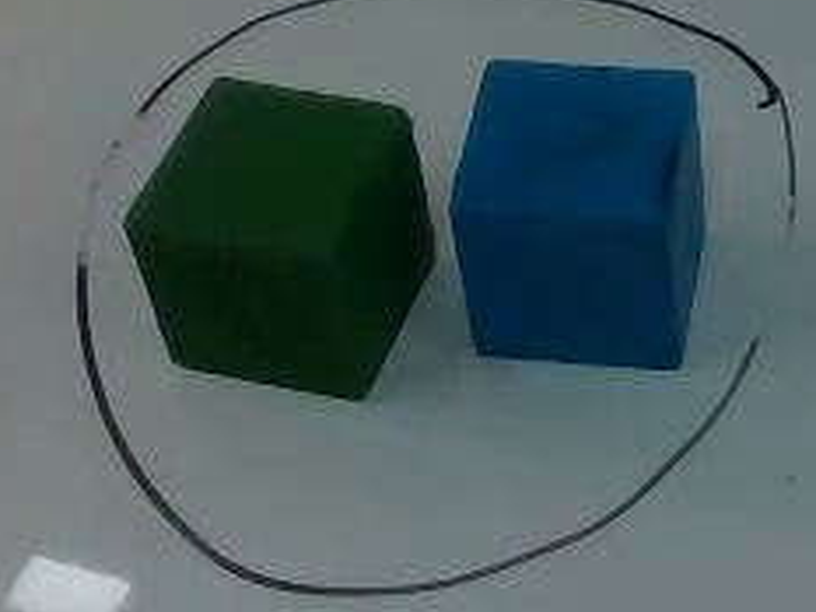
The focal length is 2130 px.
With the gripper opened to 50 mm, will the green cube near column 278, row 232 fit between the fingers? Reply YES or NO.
NO
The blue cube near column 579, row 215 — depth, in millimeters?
The distance between the lens and the blue cube near column 579, row 215 is 453 mm.
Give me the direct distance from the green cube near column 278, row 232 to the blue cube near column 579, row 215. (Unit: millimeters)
distance from the green cube near column 278, row 232 to the blue cube near column 579, row 215 is roughly 65 mm
